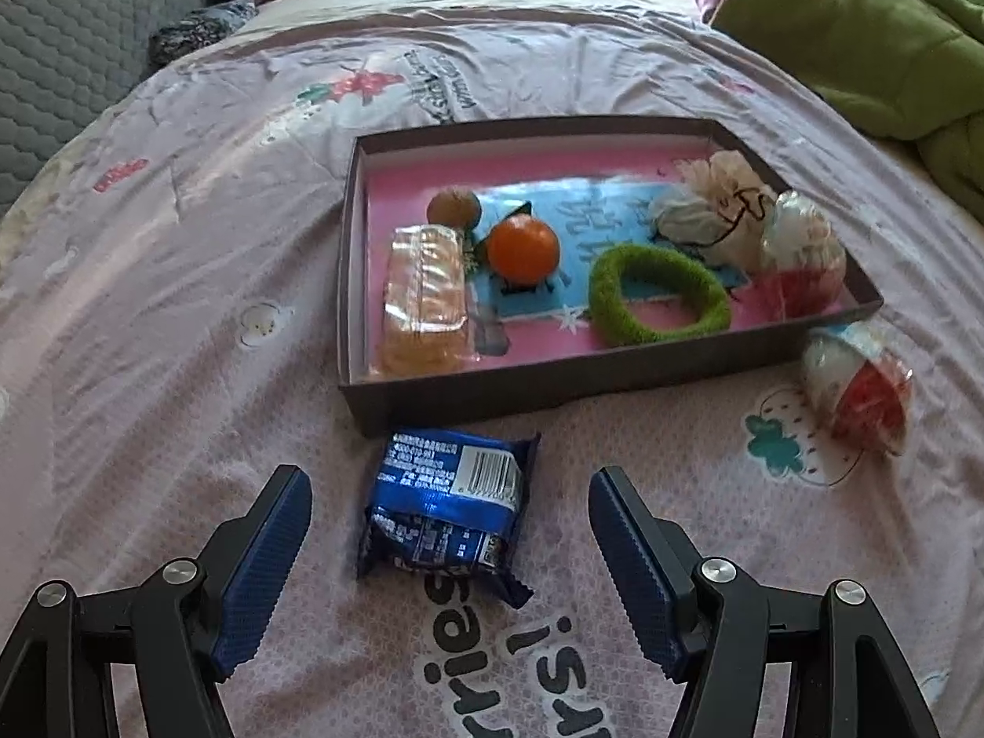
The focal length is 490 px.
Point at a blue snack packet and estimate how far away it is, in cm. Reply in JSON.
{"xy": [446, 503], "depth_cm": 16.1}
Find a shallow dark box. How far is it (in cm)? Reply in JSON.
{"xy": [433, 401], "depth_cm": 19.7}
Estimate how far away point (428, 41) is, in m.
0.57
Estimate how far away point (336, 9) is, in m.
0.91
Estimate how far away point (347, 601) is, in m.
0.16
